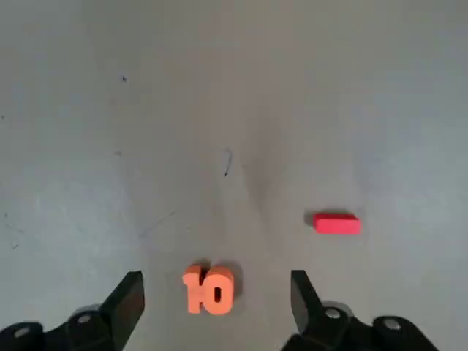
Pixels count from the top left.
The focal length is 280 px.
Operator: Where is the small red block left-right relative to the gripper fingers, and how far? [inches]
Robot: right 3.0 inches
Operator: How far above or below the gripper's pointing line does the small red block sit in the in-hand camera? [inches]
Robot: up 0.6 inches
